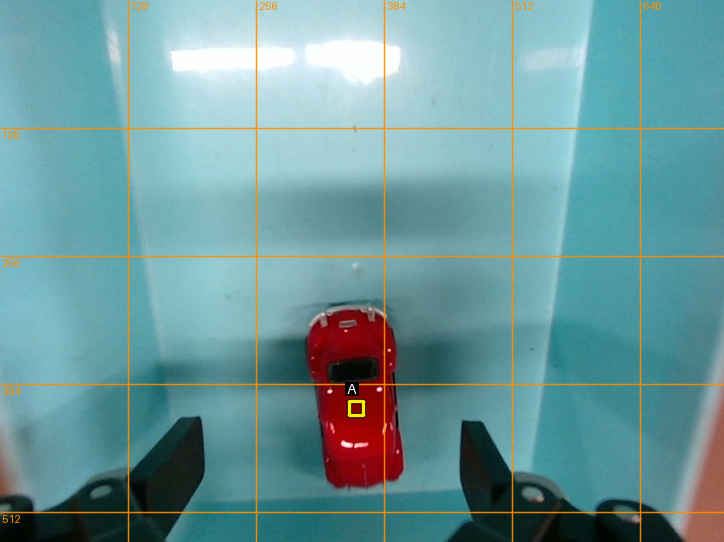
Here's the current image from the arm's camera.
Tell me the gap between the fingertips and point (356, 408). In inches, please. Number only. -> 1.8
